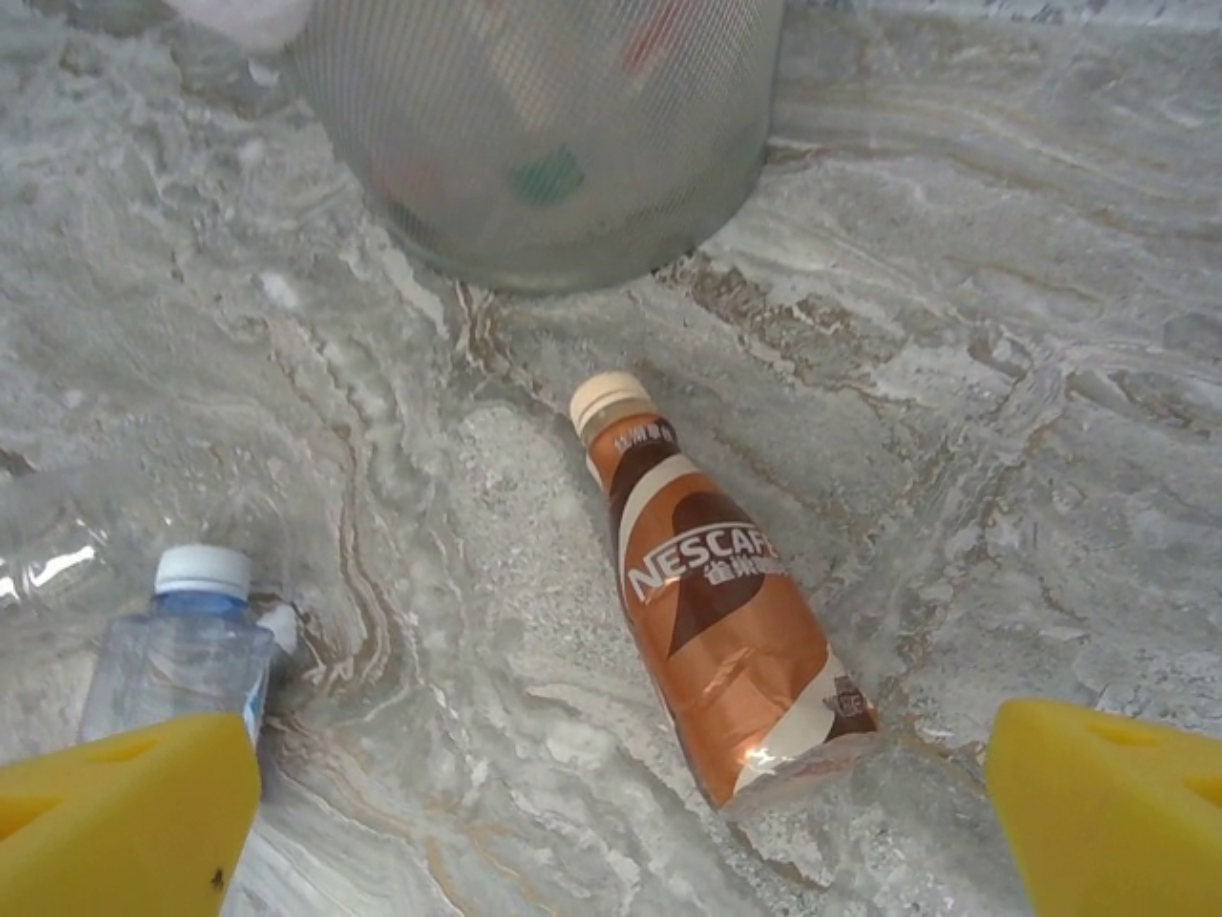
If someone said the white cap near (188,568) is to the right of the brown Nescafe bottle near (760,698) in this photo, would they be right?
No
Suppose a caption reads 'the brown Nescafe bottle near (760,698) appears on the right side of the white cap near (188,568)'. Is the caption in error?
No
